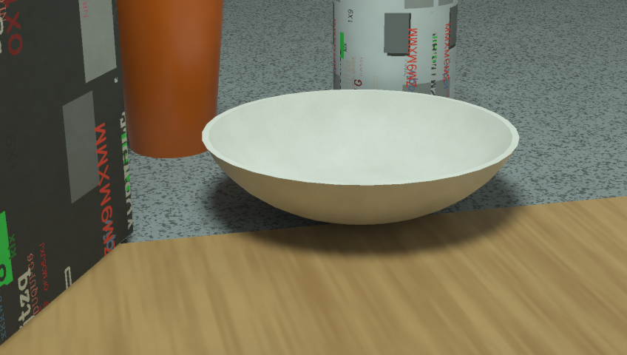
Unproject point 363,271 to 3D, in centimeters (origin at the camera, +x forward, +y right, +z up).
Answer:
(41.1, 2.0, -3.7)

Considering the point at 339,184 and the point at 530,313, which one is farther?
the point at 339,184

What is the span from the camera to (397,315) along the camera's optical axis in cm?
37.5

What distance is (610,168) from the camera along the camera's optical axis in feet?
1.744

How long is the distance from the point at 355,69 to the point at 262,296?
0.198 metres

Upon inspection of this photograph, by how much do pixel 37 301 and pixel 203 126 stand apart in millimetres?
196

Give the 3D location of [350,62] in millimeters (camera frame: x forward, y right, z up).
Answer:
(556, 20, 62)

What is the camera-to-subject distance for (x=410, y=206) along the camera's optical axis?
1.392ft

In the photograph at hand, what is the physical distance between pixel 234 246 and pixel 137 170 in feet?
0.390

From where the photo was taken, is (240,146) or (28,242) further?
(240,146)

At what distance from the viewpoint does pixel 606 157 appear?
547 millimetres

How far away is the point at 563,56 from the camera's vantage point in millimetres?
765

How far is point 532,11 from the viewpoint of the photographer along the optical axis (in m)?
0.929

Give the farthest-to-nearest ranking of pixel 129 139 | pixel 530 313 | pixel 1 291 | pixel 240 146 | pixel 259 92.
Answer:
pixel 259 92, pixel 129 139, pixel 240 146, pixel 530 313, pixel 1 291

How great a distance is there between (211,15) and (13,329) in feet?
0.738

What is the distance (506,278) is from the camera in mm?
404

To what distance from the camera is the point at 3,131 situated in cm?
34.5

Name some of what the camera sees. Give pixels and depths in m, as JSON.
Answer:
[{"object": "bowl", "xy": [360, 152], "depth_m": 0.527}]
